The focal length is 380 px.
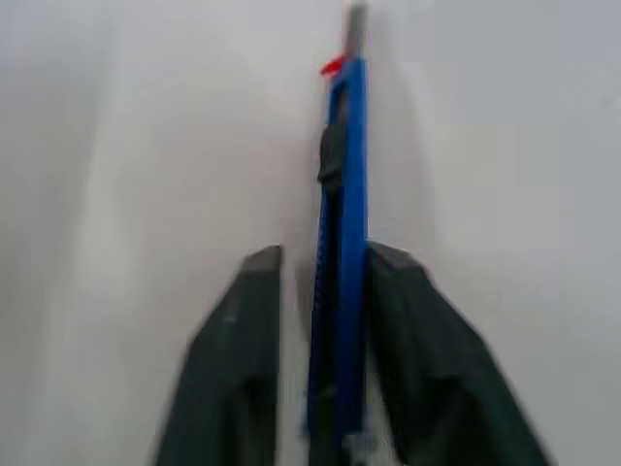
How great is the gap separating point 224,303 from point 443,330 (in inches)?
1.53

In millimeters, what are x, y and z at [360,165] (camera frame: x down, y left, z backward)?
(-16, -14, -96)

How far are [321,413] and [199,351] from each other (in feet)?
0.114

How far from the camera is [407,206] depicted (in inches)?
4.52

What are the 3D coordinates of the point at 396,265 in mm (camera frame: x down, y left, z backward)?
(7, -18, -76)

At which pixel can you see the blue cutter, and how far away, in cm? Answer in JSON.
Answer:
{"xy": [341, 243], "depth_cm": 8.9}

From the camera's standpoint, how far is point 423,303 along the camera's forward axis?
0.068 meters

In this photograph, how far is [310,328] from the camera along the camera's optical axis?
0.104 meters

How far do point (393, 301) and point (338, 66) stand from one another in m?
0.087

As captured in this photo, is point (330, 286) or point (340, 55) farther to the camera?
point (340, 55)

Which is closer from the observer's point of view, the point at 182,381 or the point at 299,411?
the point at 182,381

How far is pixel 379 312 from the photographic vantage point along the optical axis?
7.3 cm

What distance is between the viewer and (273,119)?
0.130 meters

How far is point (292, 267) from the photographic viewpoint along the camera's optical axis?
0.111 metres

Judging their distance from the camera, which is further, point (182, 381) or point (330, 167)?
point (330, 167)

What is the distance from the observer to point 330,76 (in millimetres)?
127

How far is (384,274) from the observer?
0.245 ft

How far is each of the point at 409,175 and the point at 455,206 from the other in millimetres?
16
